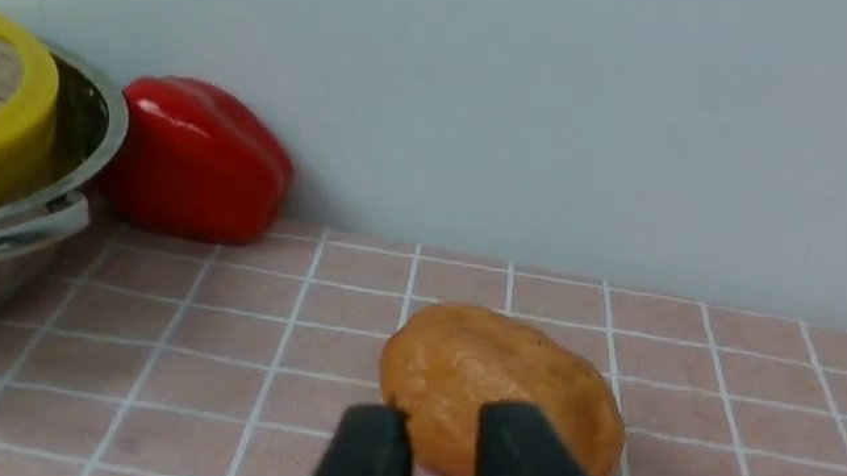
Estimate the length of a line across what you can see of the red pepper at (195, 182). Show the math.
Physical size: about 7.4 cm
Edges: (180, 236), (221, 90)
Apparent size = sqrt((221 - 180)^2 + (236 - 90)^2) = 152 px
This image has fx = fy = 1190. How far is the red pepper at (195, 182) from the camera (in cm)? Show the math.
Distance = focal length * physical size / apparent size = 1190 * 7.4 / 152 = 57.9 cm
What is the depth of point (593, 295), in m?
0.583
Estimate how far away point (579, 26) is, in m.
0.551
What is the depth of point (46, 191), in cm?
46.1
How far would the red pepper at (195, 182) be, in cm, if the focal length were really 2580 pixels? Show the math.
Distance = focal length * physical size / apparent size = 2580 * 7.4 / 152 = 125.6 cm
